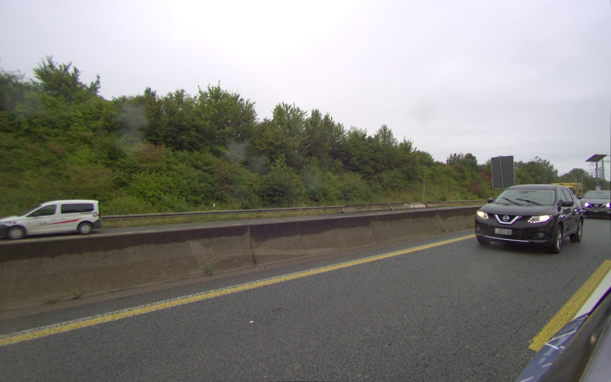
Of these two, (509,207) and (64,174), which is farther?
(64,174)

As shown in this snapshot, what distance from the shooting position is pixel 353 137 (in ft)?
171

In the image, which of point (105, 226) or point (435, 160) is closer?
point (105, 226)

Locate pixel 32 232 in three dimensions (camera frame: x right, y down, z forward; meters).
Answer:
(-13.28, 2.14, 15.62)

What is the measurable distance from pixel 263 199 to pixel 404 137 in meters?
37.2

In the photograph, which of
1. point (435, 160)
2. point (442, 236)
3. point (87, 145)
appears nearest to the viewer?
point (442, 236)

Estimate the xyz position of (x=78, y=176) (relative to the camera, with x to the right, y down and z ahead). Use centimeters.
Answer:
(-1562, -73, 2209)

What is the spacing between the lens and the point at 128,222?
21.3 m

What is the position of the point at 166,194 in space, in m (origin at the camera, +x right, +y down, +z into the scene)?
(-11.11, 0.52, 26.09)

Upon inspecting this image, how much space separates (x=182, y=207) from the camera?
25.8 metres

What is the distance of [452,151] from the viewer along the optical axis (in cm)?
7881

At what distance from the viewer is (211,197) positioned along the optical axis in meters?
29.6

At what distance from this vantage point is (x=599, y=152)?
4391 cm

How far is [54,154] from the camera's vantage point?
2543cm

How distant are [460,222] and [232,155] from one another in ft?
97.2

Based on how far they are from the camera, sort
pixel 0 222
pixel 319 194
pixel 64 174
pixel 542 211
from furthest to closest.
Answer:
pixel 319 194, pixel 64 174, pixel 0 222, pixel 542 211

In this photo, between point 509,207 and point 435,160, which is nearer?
point 509,207

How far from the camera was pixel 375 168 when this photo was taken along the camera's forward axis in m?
52.4

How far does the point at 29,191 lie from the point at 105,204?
15.0ft

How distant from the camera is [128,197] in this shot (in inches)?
957

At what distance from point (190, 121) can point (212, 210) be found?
9.94m

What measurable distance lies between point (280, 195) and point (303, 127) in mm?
18106

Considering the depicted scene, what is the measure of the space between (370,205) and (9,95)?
116ft
